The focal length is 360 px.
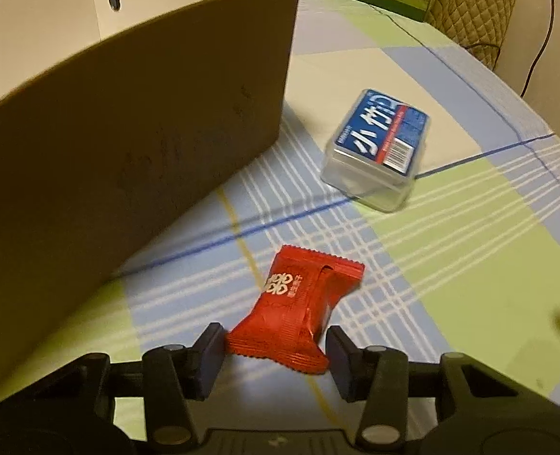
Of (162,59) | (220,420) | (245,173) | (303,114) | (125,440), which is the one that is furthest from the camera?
(303,114)

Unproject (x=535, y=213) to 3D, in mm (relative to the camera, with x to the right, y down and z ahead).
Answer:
(210, -14, 239)

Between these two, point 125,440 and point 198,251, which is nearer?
point 125,440

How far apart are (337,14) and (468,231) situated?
1.122ft

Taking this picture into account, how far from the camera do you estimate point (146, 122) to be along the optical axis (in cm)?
13.5

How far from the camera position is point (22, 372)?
0.14m

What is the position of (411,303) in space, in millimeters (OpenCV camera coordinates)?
(73, 42, 186)

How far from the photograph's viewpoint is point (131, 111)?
12.4 cm

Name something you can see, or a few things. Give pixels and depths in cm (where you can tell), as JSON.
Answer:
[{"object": "crinkled red candy packet", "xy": [298, 311], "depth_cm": 15.0}, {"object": "clear blue-labelled box", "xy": [377, 148]}, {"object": "open brown box", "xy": [93, 134], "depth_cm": 11.4}]

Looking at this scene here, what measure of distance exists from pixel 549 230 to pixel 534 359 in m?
0.12

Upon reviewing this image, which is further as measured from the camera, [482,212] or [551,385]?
[482,212]

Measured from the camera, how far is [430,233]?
0.710ft

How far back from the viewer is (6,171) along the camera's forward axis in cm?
9.0

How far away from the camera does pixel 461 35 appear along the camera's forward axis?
661 mm

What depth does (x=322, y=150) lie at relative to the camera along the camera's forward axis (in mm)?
248

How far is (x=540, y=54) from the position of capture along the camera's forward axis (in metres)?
0.61

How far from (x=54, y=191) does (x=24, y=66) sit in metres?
0.26

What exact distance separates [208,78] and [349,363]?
0.13 metres
